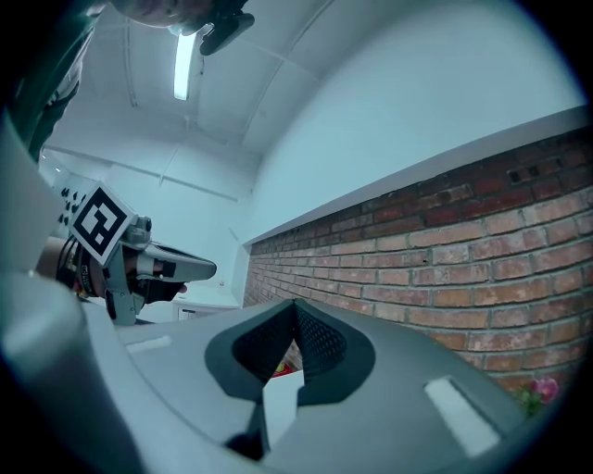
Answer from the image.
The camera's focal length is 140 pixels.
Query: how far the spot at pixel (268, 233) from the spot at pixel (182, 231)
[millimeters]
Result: 1420 millimeters
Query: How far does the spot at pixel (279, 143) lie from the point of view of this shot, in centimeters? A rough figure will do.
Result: 161 centimeters
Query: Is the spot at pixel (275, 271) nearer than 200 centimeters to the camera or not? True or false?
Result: True
